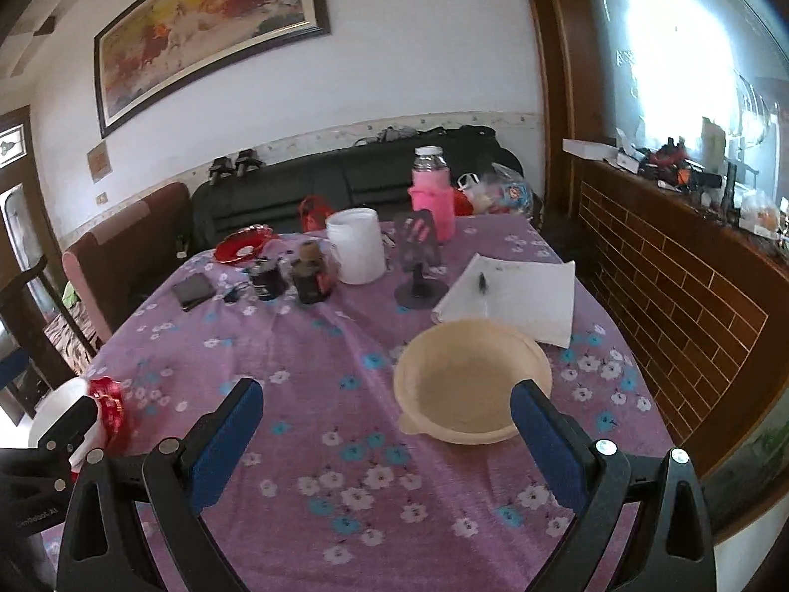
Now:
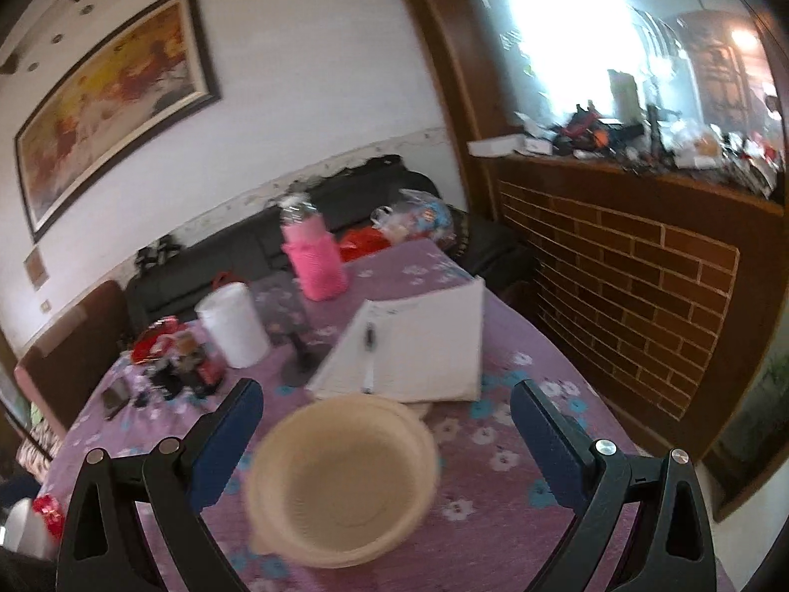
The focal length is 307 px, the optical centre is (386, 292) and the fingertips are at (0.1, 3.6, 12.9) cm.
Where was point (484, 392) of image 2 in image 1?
[571, 345]
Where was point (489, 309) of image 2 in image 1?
[577, 287]
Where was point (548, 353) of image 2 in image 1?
[615, 332]
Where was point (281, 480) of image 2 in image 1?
[416, 377]
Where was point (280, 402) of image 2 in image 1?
[400, 319]
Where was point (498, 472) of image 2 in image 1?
[578, 401]
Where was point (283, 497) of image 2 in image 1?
[417, 389]
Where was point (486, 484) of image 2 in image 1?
[569, 407]
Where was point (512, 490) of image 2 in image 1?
[586, 415]
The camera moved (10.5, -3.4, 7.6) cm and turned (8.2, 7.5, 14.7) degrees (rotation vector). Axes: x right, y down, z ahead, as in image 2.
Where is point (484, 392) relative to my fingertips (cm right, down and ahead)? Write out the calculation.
Same point in image 1: (571, 345)
Lens distortion: too large to triangulate
Depth by eye ≈ 25.3 cm
Right of the camera ≈ 8.7 cm
Down from the camera ≈ 9.0 cm
From the fingertips = (right, down, depth) - fingertips = (8.7, 9.0, 25.3) - (0.1, 3.6, 12.9) = (8.6, 5.4, 12.4) cm
Between the fingers? no
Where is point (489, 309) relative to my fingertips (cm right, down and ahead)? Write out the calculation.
Same point in image 1: (577, 287)
Lens distortion: too large to triangulate
Depth by eye ≈ 36.3 cm
Right of the camera ≈ 12.8 cm
Down from the camera ≈ 2.2 cm
From the fingertips = (right, down, depth) - fingertips = (12.8, 2.2, 36.3) - (0.1, 3.6, 12.9) = (12.7, -1.4, 23.4) cm
Between the fingers? no
